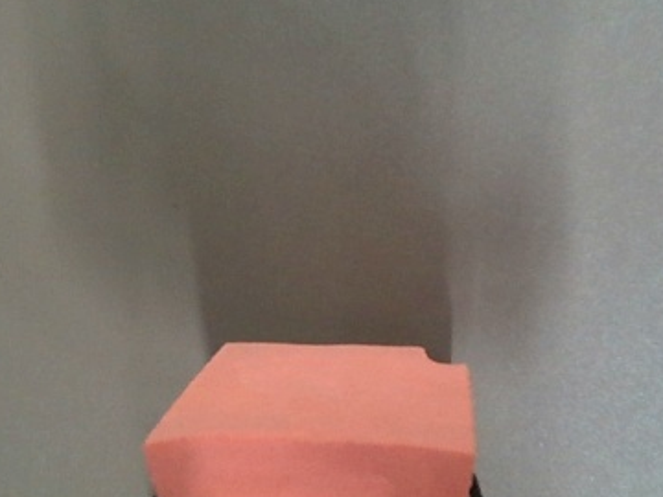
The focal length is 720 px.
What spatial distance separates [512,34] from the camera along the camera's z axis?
17.8 centimetres

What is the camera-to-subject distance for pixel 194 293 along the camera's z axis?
0.212m

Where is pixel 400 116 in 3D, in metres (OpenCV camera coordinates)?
(0.018, -0.035, 0.189)

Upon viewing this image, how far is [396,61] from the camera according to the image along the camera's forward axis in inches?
7.35

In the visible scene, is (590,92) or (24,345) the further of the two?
(24,345)

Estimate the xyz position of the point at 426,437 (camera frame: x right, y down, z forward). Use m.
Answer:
(0.017, 0.034, 0.126)

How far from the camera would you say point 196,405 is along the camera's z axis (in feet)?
0.463

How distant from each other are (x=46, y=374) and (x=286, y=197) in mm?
99

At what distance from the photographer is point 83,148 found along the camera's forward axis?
21.4 cm

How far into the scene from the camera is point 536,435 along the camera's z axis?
0.192 m

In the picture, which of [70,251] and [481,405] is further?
[70,251]

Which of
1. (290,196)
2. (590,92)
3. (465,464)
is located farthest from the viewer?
(290,196)

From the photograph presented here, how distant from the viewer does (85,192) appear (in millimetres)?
216

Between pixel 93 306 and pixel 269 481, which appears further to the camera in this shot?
pixel 93 306

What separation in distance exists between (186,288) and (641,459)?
0.136 metres

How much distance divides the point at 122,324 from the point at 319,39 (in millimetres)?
104

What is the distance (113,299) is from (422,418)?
12.1 centimetres

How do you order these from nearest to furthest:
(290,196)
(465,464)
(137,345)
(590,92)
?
1. (465,464)
2. (590,92)
3. (290,196)
4. (137,345)

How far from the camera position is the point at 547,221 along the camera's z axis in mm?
183

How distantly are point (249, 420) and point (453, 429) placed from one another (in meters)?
0.038

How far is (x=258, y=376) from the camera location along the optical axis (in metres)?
0.156

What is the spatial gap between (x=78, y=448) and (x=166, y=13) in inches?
5.42

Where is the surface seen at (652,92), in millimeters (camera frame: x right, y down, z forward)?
(79, -38, 172)
